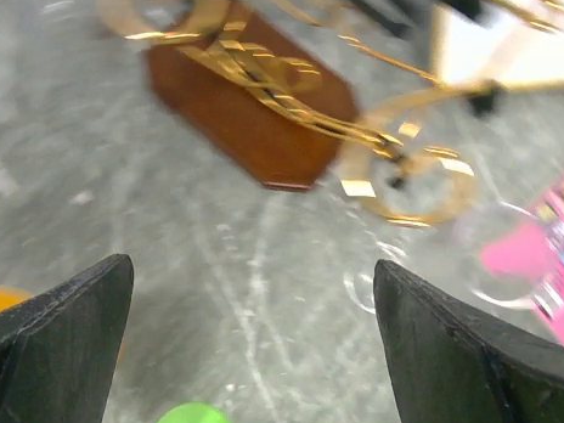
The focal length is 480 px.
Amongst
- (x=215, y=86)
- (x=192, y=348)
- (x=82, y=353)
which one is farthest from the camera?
(x=215, y=86)

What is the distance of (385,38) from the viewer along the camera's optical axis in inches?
20.06

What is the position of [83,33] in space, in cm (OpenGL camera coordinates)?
(-20.3, 18.2, -47.3)

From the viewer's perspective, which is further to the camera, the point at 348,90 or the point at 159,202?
the point at 348,90

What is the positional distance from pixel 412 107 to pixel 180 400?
0.362m

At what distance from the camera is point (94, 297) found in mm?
117

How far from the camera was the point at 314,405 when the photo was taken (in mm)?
424

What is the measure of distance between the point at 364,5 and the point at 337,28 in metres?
0.242

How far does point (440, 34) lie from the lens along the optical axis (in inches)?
17.74

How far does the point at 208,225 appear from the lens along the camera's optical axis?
44.7cm

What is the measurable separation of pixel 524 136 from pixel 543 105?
4.4 cm

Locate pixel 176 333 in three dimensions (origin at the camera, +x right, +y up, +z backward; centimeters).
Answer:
(-9.5, -11.0, -42.3)

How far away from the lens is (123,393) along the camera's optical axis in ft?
1.339

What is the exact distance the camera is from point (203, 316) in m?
0.429

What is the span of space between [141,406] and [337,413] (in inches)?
6.79

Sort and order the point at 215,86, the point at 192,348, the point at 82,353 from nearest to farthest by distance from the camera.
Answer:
1. the point at 82,353
2. the point at 192,348
3. the point at 215,86

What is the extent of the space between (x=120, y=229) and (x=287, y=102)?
0.651 feet

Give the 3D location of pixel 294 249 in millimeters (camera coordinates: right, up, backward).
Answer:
(12, -36, -451)

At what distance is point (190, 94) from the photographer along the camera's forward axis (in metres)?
0.456

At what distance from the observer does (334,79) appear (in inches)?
18.88

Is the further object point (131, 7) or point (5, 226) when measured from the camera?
point (131, 7)

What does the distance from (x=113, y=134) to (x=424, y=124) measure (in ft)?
1.024

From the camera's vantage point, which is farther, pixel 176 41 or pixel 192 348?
pixel 176 41
